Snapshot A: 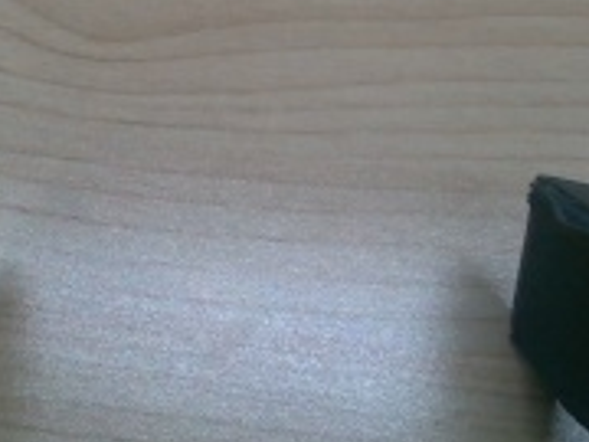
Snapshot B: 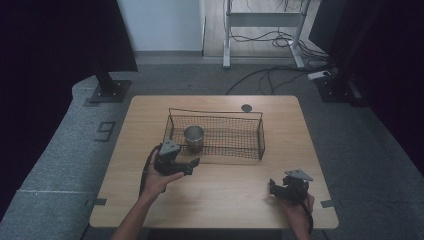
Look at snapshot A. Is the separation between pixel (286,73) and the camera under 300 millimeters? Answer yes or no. Yes
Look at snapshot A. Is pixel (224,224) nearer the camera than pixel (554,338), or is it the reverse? Pixel (554,338)
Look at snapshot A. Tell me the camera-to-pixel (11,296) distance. Approx. 104 millimeters
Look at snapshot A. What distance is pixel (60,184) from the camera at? Approx. 112 millimeters
